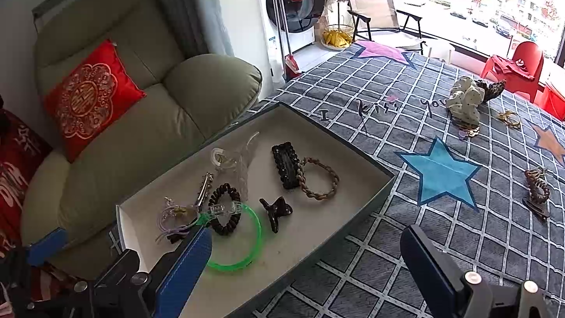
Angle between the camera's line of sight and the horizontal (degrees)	46
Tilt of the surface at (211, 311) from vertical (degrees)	89
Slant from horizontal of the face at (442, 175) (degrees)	0
